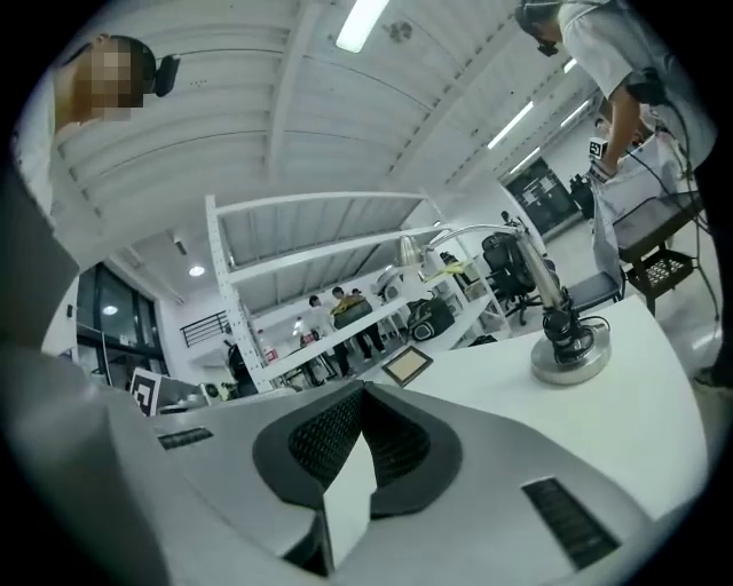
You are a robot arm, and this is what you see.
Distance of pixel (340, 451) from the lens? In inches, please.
3 in
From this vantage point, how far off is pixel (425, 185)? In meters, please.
3.37 m
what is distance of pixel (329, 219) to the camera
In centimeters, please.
132 cm
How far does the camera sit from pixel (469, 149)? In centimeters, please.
264 cm
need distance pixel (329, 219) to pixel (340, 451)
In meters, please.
1.45 m
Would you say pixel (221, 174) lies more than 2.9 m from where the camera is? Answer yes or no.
no
